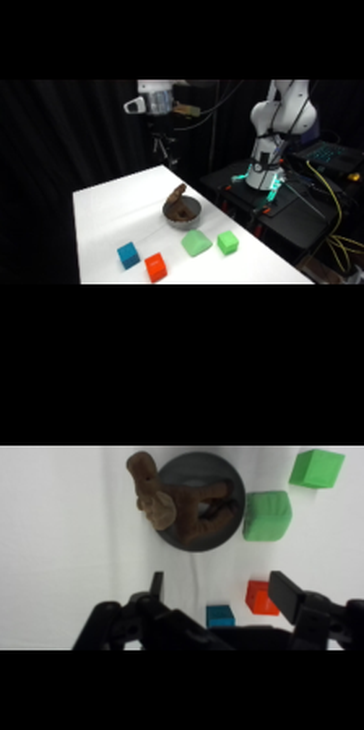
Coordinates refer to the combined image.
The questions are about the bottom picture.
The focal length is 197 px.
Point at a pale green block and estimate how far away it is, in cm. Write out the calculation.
Location: (267, 516)
Edges: (267, 492), (267, 540)
Apparent span = 540 - 492 = 48 px
Physical span ~ 9.8 cm
Distance from the camera = focal length * physical span / apparent span = 197 * 9.8 / 48 = 40.2 cm
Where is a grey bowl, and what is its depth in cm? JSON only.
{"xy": [200, 467], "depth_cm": 36.5}
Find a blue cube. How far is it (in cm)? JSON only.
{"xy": [218, 615], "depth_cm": 43.2}
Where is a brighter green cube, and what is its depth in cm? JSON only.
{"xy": [317, 469], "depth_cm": 34.6}
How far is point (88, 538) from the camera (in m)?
0.43
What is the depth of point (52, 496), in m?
0.41
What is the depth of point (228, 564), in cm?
44.5
